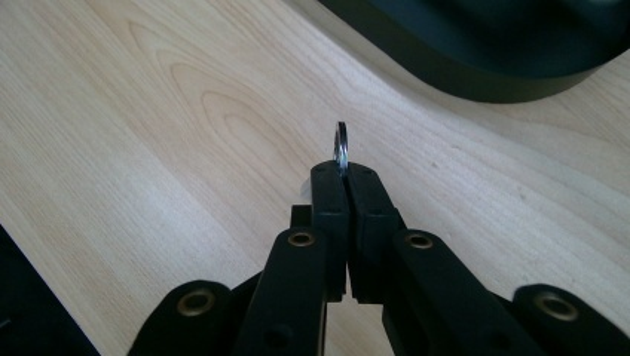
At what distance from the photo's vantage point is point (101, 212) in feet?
0.606

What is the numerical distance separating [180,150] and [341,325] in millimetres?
132

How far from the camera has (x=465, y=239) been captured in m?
0.166

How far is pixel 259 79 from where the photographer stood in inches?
7.65

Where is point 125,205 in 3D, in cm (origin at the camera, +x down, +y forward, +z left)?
(1.6, 18.5, 10.8)

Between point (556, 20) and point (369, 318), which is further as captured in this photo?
point (556, 20)

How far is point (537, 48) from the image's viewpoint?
18.2 cm

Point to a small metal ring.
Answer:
(341, 146)

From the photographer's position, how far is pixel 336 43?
0.195 metres

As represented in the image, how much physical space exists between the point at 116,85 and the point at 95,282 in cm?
11.9

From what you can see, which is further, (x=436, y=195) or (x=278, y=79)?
(x=278, y=79)

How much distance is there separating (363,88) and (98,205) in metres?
0.168

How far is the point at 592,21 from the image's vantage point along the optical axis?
0.181 metres

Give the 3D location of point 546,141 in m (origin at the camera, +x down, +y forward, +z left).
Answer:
(-0.020, 0.173, -0.125)

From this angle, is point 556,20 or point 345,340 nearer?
point 345,340

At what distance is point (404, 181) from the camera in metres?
0.175

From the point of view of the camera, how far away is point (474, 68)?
152 millimetres

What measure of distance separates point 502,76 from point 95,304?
239mm
